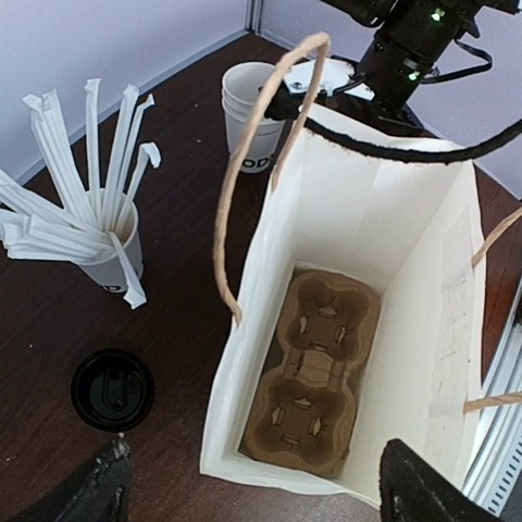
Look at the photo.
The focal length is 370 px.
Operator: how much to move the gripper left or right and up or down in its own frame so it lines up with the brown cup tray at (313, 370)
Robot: The gripper should go 5.9 cm to the right and 15.9 cm down.
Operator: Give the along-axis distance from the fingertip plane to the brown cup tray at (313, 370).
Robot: 23.3 cm in the pointing direction.
